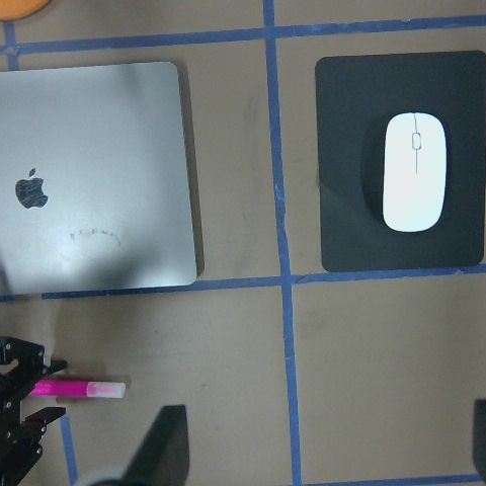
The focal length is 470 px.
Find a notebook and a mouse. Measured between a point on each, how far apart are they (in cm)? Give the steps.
Notebook: at (78, 182), depth ~ 45.7 cm
Mouse: at (415, 136), depth ~ 43.7 cm
Difference across the image ~ 32.5 cm
Depth difference = 45.7 - 43.7 = 2.0 cm
Straight-line distance = sqrt(difference across the image**2 + depth difference**2) = sqrt(32.5**2 + 2.0**2) = 32.6 cm
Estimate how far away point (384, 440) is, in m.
0.518
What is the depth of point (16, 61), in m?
0.441
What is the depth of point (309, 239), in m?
0.476
